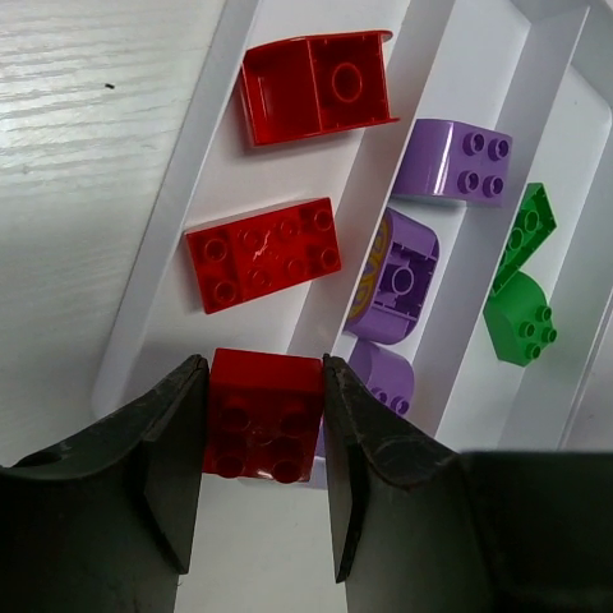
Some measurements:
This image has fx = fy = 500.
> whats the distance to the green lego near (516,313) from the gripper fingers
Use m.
0.194 m
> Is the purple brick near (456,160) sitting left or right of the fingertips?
right
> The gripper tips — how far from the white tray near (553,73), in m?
0.225 m
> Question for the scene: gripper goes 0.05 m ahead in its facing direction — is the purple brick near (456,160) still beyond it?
yep
